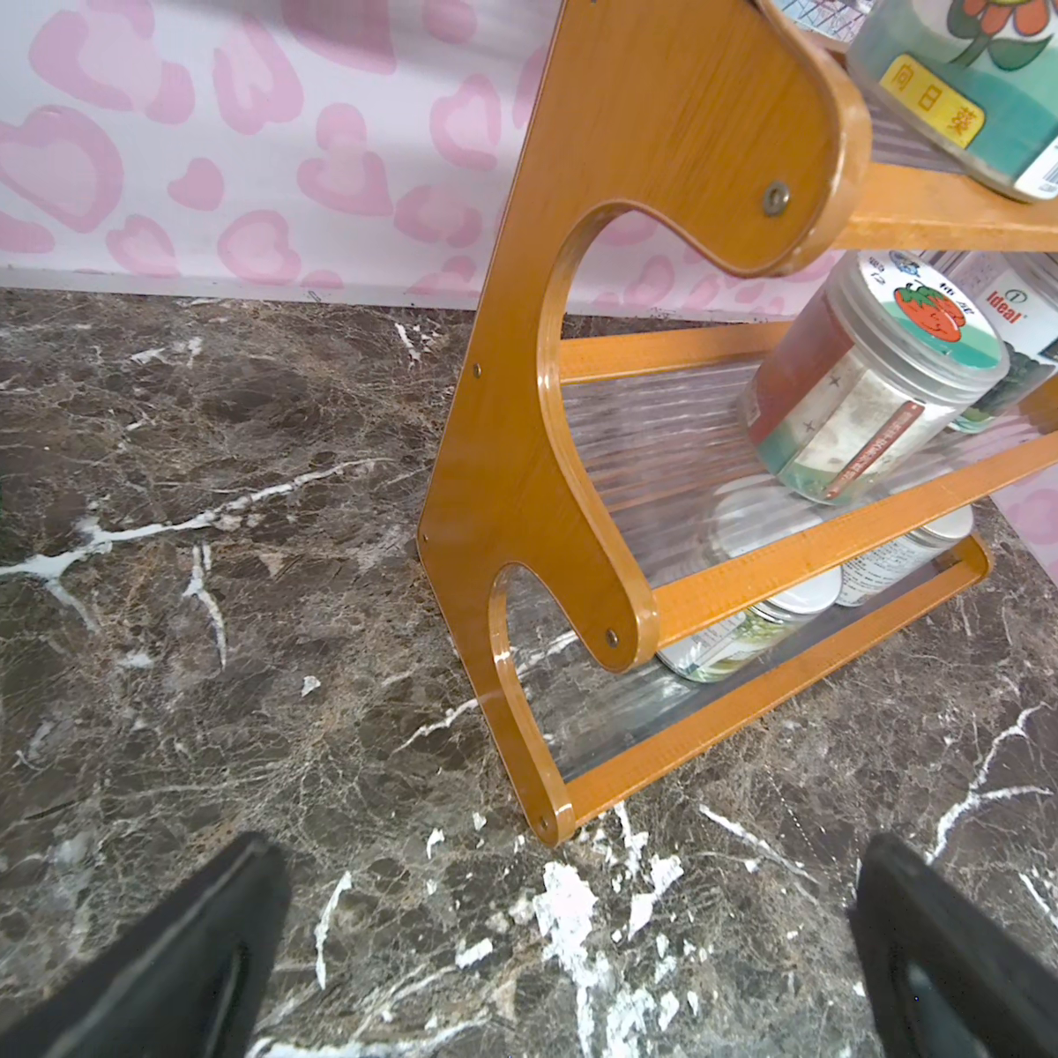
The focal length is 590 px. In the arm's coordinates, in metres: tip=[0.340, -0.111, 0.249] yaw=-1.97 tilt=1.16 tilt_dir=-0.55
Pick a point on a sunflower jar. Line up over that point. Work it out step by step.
Sunflower jar: pixel (1016, 78)
Going straight down, the gripper lands at: (397, 967)
Gap right in the image ≈ 0.097 m
Gap up in the image ≈ 0.166 m
Image right, in the arm's axes = (cos(yaw), sin(yaw)) = (cos(-1.97), sin(-1.97)) = (-0.389, -0.921)
Image up, in the arm's axes = (-sin(yaw), cos(yaw)) = (0.921, -0.389)
Move = gap right × image right + gap up × image up = 0.097 × (-0.389, -0.921) + 0.166 × (0.921, -0.389) = (0.115, -0.154) m
Goal = tip + move = (0.340, -0.111) + (0.115, -0.154) = (0.455, -0.265) m
Length of the move = √(0.115² + (-0.154)²) = 0.192 m
Lined up before the move (within 0.02 m)? 0.192 ≥ 0.02, so no
